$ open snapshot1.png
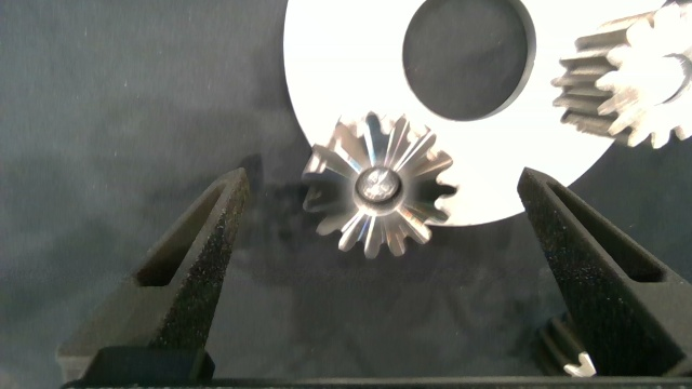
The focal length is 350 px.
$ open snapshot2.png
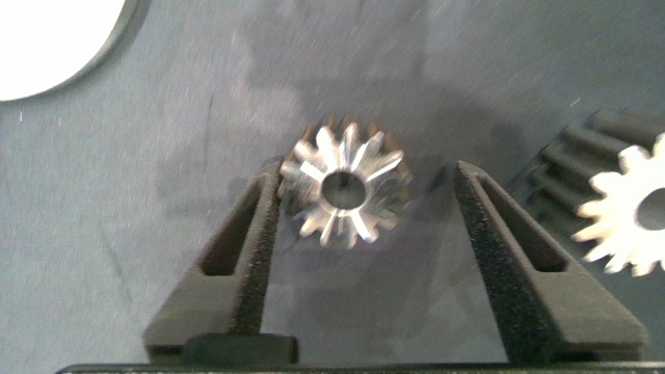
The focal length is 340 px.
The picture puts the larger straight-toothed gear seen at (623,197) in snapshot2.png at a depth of 100 mm.
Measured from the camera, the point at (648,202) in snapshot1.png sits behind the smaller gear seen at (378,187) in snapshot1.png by 42 mm.
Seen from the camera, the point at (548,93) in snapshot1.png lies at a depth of 134 mm.
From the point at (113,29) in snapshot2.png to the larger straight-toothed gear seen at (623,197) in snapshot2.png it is 167 mm.
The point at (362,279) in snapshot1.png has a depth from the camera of 168 mm.
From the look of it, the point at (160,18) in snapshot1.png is 134 mm from the camera.
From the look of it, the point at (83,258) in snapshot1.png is 167 mm from the camera.
